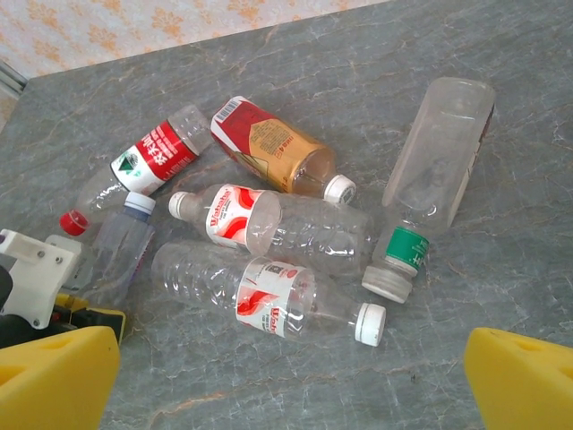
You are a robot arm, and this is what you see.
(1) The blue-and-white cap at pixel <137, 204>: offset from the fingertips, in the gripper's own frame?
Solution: Left by 0.18m, down by 0.10m and forward by 0.30m.
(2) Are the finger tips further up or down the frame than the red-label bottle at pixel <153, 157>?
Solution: Down.
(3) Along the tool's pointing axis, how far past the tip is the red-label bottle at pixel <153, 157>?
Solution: 0.33m.
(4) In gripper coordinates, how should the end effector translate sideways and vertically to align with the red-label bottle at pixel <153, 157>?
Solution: Left by 0.16m and down by 0.05m.
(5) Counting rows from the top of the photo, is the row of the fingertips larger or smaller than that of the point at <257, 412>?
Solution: Smaller.
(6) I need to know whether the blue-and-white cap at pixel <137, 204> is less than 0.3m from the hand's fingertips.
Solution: No.
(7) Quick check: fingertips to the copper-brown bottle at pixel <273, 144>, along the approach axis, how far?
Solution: 0.28m.
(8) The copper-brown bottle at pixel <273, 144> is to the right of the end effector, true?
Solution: No.
